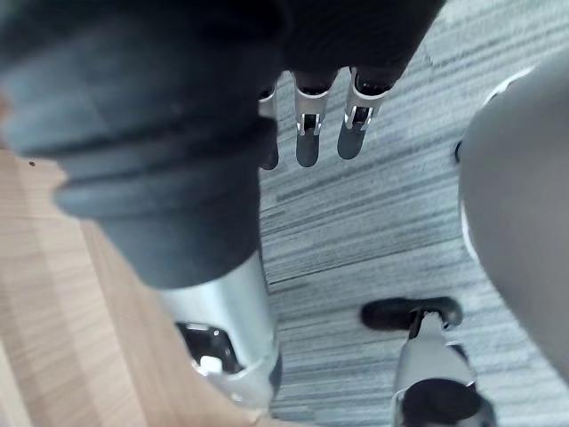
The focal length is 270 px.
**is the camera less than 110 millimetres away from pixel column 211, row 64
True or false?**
true

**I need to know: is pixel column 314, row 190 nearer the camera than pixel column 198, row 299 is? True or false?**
false

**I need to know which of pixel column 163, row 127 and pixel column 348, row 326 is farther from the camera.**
pixel column 348, row 326

